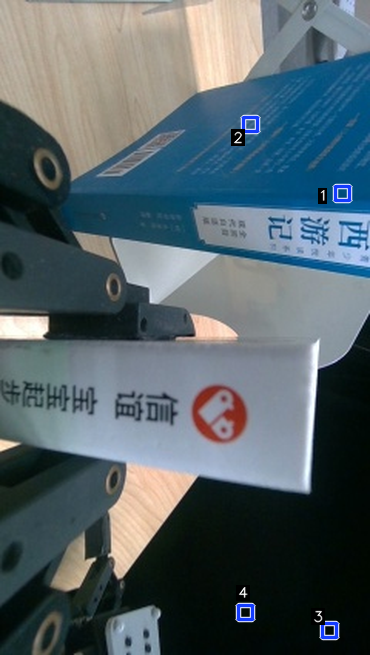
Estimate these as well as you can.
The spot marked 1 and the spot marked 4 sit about 0.969m from each other.
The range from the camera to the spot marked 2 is 0.190m.
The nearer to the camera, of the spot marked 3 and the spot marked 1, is the spot marked 1.
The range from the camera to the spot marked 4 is 0.771m.
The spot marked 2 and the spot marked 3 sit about 1.002m from each other.
